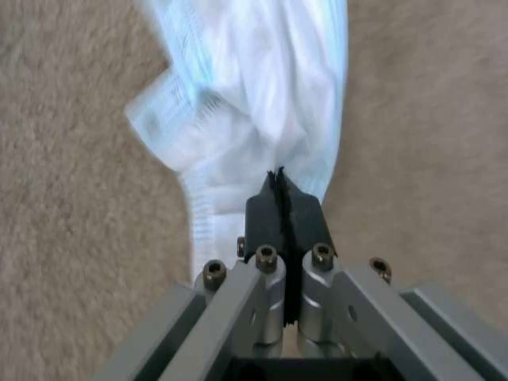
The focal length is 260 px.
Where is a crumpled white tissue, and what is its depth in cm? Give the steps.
Pixel: (248, 106)
Opposite edges: (141, 139), (339, 139)
Span in the image = 339 - 141 = 198 px
True span ≈ 10.6 cm
Distance from the camera = focal length * true span / span in the image = 260 * 10.6 / 198 = 13.9 cm
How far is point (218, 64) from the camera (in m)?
0.140
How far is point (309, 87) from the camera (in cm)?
14.0
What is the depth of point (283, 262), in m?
0.094
